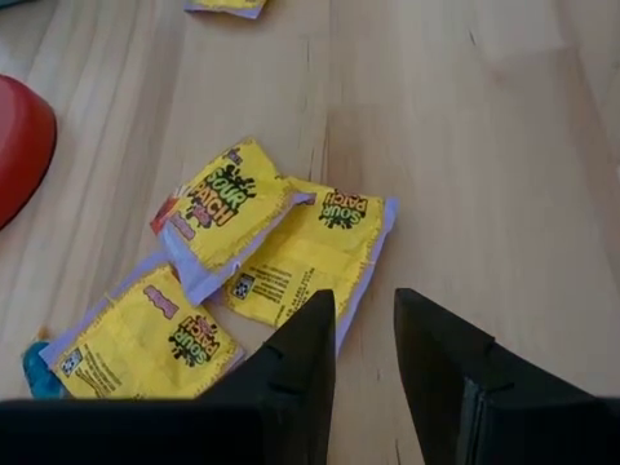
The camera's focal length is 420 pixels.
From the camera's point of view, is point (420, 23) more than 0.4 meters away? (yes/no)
no
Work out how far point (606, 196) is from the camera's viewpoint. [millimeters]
about 187 millimeters
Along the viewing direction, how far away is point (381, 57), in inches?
about 10.1 inches
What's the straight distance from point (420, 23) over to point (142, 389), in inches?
about 10.2 inches
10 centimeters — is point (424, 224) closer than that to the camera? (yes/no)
no
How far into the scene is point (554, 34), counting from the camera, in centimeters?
about 23.0 centimeters
